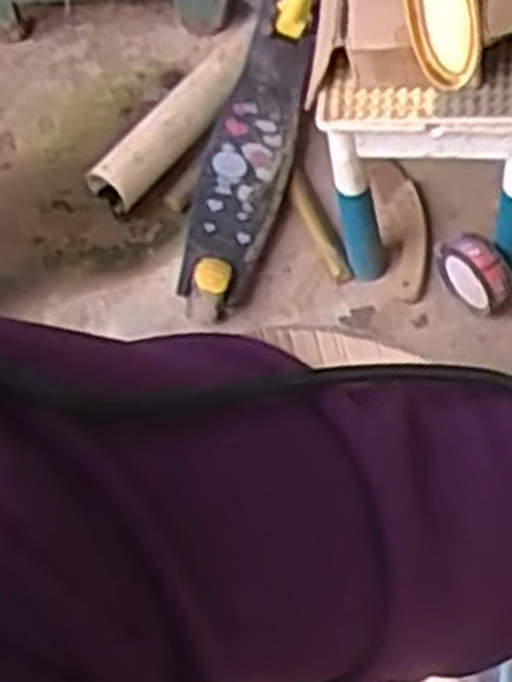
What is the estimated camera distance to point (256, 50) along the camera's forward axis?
1749 millimetres

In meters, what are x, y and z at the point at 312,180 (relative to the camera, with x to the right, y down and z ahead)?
(0.089, -0.244, 1.759)

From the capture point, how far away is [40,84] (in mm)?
1933

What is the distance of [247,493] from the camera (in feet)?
0.89

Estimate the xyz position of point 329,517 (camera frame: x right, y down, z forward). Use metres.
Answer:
(0.019, 0.045, 0.283)

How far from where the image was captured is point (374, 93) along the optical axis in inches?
52.76

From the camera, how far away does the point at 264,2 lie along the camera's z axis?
5.867ft

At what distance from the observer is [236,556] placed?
0.898ft

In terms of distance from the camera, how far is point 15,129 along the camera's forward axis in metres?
1.91

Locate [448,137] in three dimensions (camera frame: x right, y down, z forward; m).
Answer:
(0.231, -0.241, 1.349)

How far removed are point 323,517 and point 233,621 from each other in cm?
3.5

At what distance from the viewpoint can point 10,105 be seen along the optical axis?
6.324 ft

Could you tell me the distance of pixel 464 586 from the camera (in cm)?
29.8
